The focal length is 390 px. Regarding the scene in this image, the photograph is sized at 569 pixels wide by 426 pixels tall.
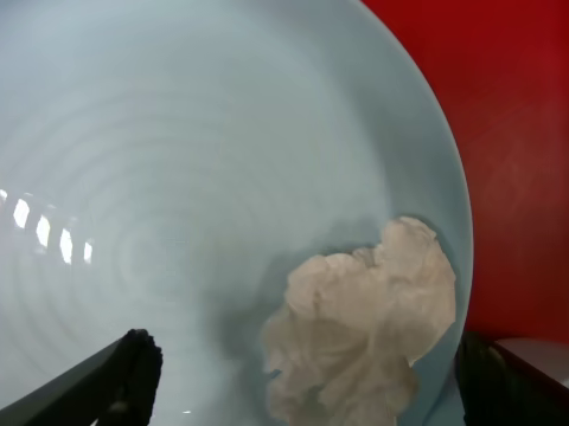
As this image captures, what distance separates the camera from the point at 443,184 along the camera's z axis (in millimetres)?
116

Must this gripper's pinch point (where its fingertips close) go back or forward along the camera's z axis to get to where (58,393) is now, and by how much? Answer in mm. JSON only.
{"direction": "back", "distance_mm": 30}

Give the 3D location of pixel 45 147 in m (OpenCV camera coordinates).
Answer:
(-0.071, -0.020, 0.119)

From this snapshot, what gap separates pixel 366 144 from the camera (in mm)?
122

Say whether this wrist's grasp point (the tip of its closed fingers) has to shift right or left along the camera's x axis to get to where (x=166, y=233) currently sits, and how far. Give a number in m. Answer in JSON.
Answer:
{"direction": "left", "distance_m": 0.043}

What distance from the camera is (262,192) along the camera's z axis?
0.128m

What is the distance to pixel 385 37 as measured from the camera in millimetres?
109

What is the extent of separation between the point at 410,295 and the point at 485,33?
0.099 m

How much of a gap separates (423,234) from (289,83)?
2.54 inches

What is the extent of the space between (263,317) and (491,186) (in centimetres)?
9.7

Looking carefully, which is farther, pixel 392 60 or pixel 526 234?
pixel 526 234

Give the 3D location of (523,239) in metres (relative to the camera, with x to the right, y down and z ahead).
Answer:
(0.093, 0.010, 0.143)

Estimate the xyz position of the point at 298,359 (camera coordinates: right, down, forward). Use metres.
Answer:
(0.005, 0.049, 0.130)

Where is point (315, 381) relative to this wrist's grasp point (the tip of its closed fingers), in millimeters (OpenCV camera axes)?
(6, 23, 34)

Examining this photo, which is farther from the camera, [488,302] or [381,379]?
[488,302]

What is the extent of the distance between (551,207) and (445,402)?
87 mm

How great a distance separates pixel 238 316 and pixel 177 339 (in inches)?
0.83

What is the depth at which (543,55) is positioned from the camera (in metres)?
0.139

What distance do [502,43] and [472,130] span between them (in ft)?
0.113

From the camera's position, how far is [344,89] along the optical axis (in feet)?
0.387

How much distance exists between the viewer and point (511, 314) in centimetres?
14.5

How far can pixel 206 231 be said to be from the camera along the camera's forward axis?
5.00 inches

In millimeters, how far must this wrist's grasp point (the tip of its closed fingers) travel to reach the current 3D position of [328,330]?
34

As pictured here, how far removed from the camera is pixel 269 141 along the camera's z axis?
0.126 metres
